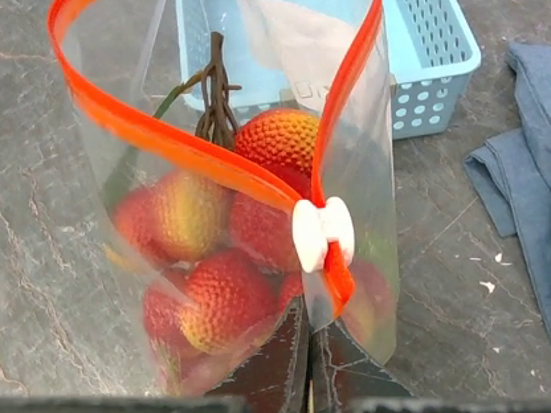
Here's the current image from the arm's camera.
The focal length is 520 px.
Input: If you measured from the camera, how much farther would the spot at (464, 172) be than the spot at (252, 294)?
Output: 22.7 cm
Input: If you measured from the camera, how much farther would the spot at (43, 52) be than the spot at (111, 302)?
Output: 15.3 cm
Input: Depth reading at the spot at (515, 176)?
Output: 36.7 cm
Input: How far is the spot at (90, 253) from where the picture was taken?
Output: 39.9 cm
Input: What's the distance to the spot at (502, 257) from the camera position?
Output: 36.1 cm
Input: What's the straight distance from the spot at (43, 52) over to the spot at (502, 257)?
Output: 46.1 cm
